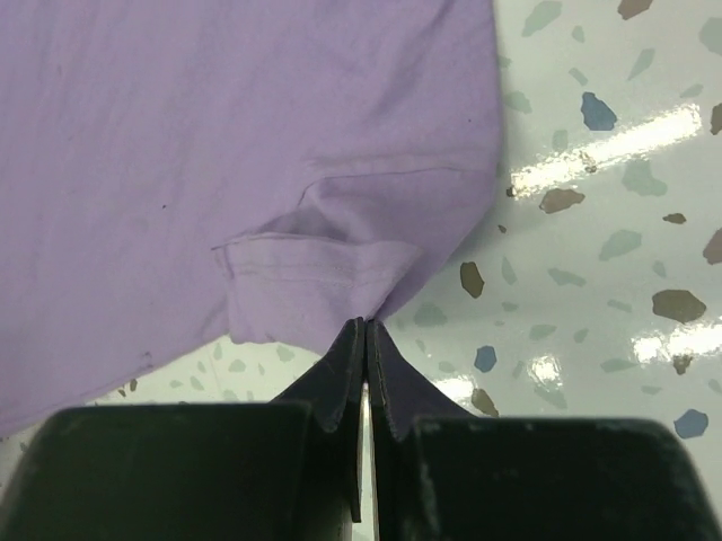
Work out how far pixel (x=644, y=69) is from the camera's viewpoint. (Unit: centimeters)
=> 20.2 cm
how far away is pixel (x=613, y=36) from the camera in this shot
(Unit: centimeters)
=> 20.6 cm
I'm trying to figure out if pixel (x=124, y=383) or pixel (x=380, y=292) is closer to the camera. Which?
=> pixel (x=380, y=292)
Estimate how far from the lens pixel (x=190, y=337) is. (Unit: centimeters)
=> 35.1 cm
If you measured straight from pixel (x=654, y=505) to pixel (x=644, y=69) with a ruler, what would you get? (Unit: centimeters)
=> 23.2 cm
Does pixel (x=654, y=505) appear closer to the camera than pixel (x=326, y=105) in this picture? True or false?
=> true
